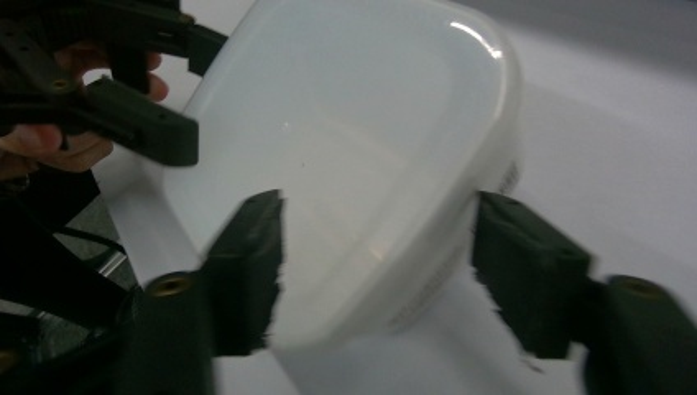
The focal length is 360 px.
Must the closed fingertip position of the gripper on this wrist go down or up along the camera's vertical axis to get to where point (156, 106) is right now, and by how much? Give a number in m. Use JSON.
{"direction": "up", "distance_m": 0.045}

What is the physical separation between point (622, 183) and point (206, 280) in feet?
0.51

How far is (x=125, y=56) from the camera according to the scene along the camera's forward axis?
0.702 feet

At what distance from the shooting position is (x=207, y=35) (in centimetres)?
20.8

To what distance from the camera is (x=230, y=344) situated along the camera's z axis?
70 mm

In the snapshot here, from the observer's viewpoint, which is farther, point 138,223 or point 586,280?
point 138,223

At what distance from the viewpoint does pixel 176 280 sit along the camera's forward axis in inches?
2.54

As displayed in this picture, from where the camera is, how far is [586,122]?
158 millimetres

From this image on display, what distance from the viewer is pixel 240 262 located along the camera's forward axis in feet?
0.22

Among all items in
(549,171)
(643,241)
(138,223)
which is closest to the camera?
(643,241)

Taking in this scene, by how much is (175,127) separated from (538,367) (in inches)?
6.48

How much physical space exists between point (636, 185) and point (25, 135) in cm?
26.1

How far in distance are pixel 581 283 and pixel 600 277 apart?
0.08 metres

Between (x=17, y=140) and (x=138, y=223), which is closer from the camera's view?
(x=17, y=140)

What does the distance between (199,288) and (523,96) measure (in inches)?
6.74

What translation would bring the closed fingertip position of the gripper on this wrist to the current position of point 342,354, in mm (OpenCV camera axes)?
(-11, 60, 38)

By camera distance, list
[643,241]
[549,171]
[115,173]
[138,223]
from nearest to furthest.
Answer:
[643,241], [549,171], [138,223], [115,173]

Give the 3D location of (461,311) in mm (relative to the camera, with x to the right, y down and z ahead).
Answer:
(45, 46, 142)

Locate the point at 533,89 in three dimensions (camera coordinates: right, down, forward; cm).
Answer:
(9.1, -5.3, 17.4)

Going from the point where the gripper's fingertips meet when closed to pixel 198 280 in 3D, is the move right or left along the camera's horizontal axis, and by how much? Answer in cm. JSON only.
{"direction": "left", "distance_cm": 3.6}

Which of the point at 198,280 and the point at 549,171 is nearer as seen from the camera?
the point at 198,280

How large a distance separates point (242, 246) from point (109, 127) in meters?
0.12

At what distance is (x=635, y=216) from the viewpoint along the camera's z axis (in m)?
0.13

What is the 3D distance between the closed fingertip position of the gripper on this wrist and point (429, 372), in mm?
68

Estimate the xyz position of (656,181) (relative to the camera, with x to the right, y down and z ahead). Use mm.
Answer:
(119, -6, 137)

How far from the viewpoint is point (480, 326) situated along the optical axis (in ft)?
0.45

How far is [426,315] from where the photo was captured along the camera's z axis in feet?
0.48
